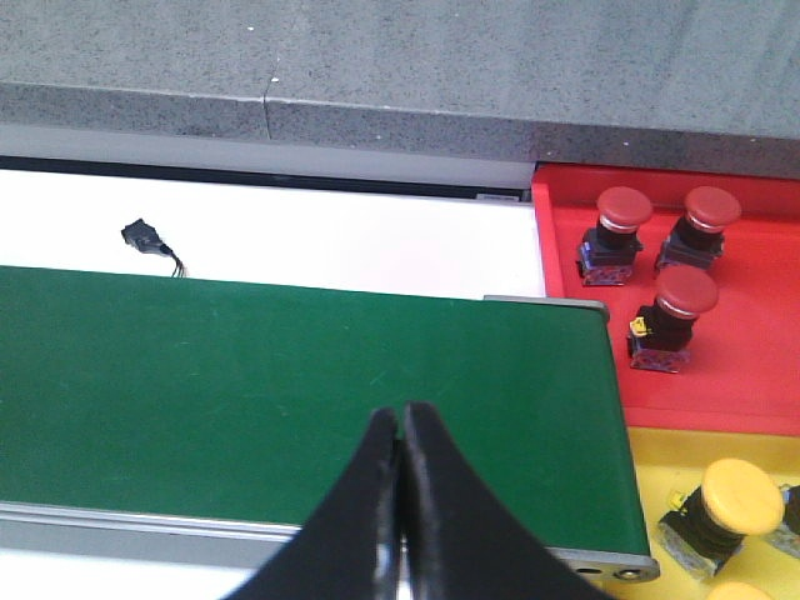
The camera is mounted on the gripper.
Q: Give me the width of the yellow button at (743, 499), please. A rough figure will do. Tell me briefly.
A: It's about 0.04 metres across.
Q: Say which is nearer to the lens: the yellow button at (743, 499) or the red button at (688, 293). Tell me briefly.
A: That's the yellow button.
